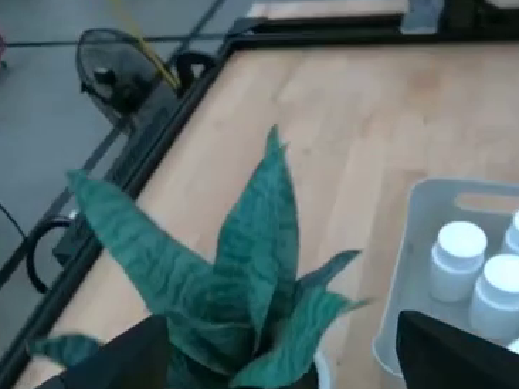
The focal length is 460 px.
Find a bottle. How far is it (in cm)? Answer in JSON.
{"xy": [458, 247], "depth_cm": 35.9}
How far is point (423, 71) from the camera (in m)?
0.63
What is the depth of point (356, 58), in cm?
68.5
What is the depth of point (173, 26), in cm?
260.2
